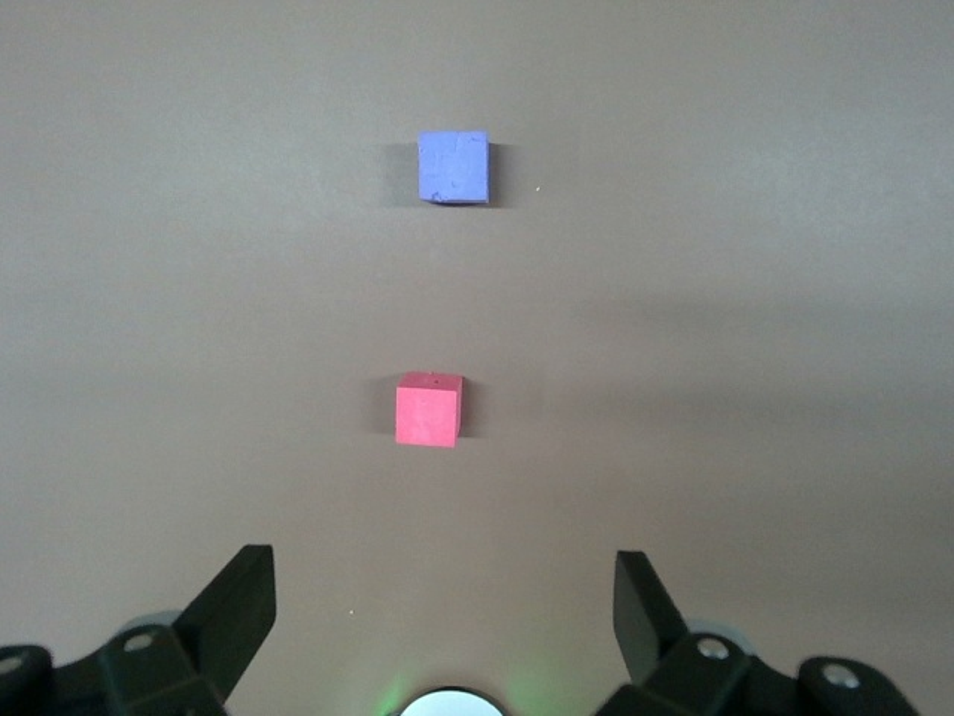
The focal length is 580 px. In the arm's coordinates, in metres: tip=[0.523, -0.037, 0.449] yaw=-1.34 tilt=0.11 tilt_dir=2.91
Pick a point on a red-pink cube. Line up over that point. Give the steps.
Red-pink cube: at (428, 410)
Going straight down, the gripper lands at: (493, 343)
Error right in the picture ≈ -0.063 m
Error up in the picture ≈ -0.058 m
Picture right, in the arm's axes = (cos(yaw), sin(yaw)) = (cos(-1.34), sin(-1.34)) = (0.229, -0.973)
Picture up, in the arm's axes = (-sin(yaw), cos(yaw)) = (0.973, 0.229)
Move = error right · picture right + error up · picture up = -0.063 · (0.229, -0.973) + (-0.058) · (0.973, 0.229) = (-0.071, 0.048) m
Target = tip + move = (0.523, -0.037) + (-0.071, 0.048) = (0.452, 0.011) m
Length of the move = √((-0.071)² + 0.048²) = 0.086 m
Lined up before moving (within 0.02 m)? 0.086 ≥ 0.02, so no
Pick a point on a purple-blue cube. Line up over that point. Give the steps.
Purple-blue cube: at (453, 167)
Going straight down, the gripper lands at: (493, 343)
Error right in the picture ≈ -0.031 m
Error up in the picture ≈ 0.170 m
Picture right, in the arm's axes = (cos(yaw), sin(yaw)) = (cos(-1.34), sin(-1.34)) = (0.229, -0.973)
Picture up, in the arm's axes = (-sin(yaw), cos(yaw)) = (0.973, 0.229)
Move = error right · picture right + error up · picture up = -0.031 · (0.229, -0.973) + 0.170 · (0.973, 0.229) = (0.158, 0.069) m
Target = tip + move = (0.523, -0.037) + (0.158, 0.069) = (0.681, 0.032) m
Length of the move = √(0.158² + 0.069²) = 0.172 m
Lined up before moving (within 0.02 m)? 0.172 ≥ 0.02, so no
